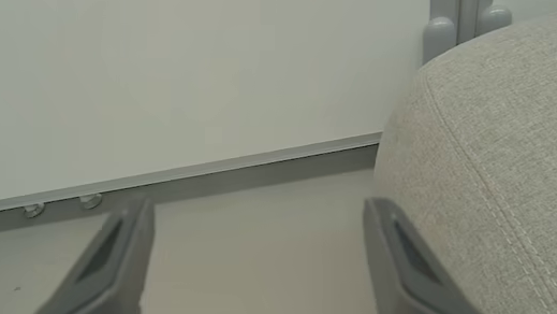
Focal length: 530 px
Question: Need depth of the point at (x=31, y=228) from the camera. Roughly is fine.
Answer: 926 millimetres

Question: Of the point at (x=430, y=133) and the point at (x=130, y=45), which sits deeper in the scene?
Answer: the point at (x=130, y=45)

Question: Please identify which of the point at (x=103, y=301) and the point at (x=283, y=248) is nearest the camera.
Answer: the point at (x=103, y=301)

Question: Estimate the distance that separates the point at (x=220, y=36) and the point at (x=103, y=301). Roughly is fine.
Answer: 660 millimetres

